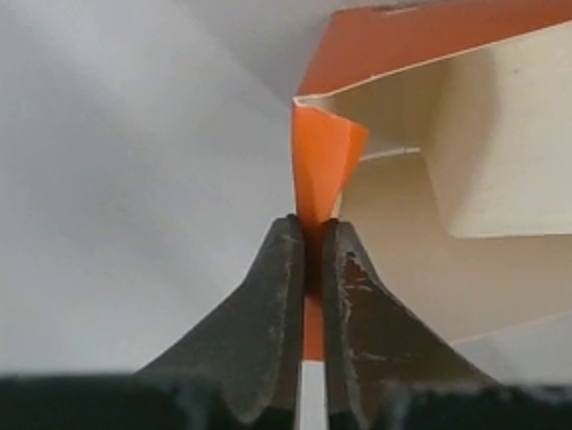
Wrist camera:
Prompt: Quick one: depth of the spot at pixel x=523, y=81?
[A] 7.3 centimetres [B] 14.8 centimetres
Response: B

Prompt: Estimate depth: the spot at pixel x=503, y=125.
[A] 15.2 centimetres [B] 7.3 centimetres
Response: A

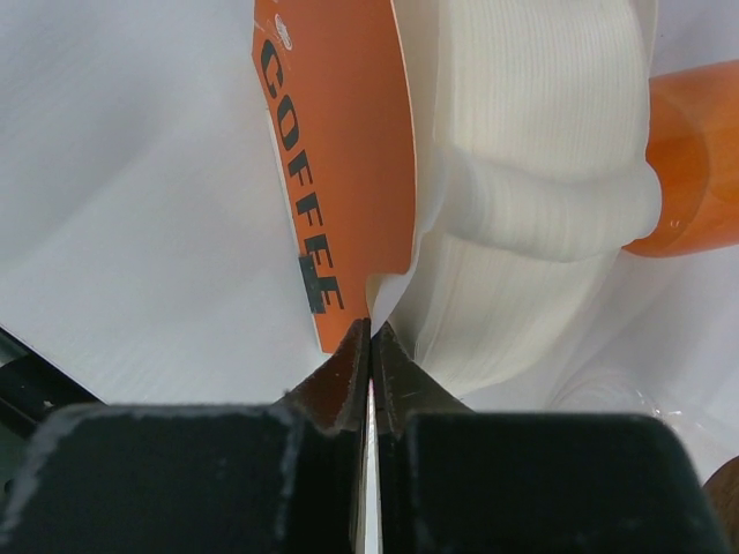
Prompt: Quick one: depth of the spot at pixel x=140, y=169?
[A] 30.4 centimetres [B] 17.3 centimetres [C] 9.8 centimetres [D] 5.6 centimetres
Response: B

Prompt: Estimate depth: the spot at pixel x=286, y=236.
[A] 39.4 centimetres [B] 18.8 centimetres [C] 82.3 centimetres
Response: B

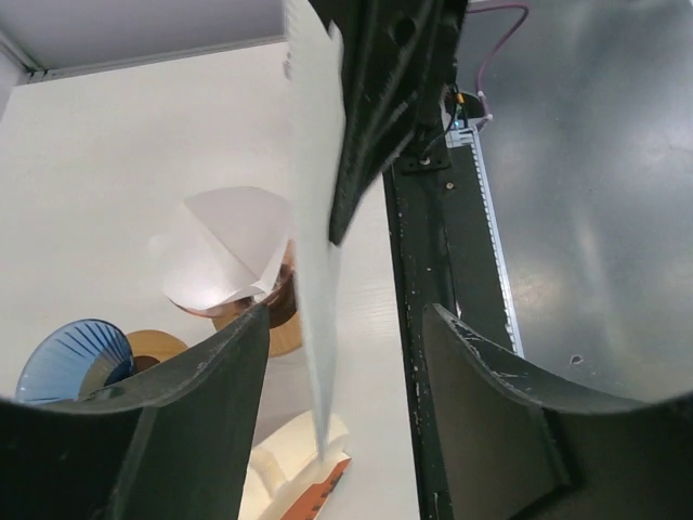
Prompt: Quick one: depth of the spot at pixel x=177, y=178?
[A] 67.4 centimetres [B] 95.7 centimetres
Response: A

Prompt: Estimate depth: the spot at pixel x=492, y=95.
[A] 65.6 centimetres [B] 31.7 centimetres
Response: A

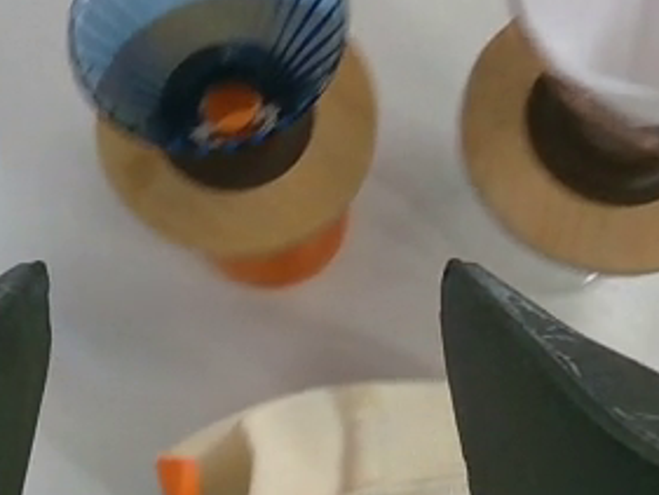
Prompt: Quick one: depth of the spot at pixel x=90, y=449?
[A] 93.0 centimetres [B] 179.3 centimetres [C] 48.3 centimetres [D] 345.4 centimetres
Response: C

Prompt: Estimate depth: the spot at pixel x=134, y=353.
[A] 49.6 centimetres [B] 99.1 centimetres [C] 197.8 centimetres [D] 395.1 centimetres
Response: A

